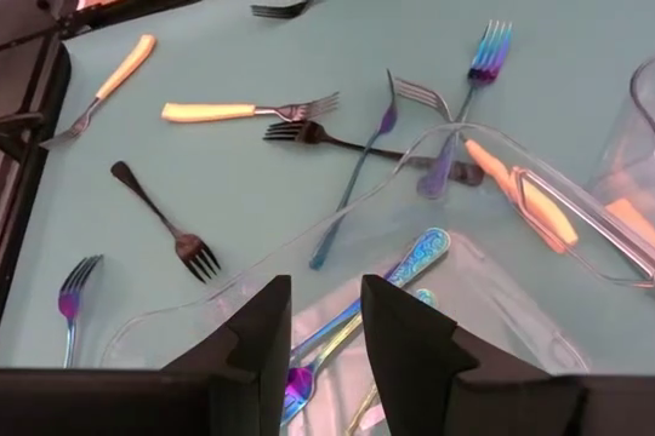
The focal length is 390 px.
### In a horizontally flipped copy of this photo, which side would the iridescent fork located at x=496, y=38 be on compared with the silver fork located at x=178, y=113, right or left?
left

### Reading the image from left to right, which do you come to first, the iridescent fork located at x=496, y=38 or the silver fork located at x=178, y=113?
the silver fork

